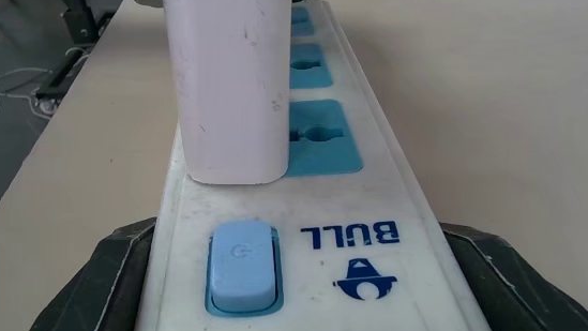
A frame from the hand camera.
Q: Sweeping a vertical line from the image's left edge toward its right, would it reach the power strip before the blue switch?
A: no
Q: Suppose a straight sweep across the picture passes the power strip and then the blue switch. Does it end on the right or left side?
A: left
